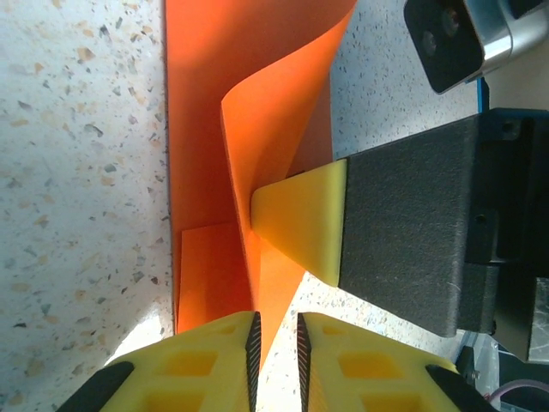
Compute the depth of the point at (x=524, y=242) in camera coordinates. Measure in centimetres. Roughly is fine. 9 centimetres from the camera.
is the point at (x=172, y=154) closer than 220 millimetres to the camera Yes.
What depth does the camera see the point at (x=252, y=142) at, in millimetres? Maybe 123 millimetres.
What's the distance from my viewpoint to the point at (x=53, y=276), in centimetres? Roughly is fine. It's 8 centimetres away.
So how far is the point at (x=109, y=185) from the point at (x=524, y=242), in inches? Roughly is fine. Somewhere around 5 inches.
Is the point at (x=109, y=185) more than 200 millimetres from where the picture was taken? No.
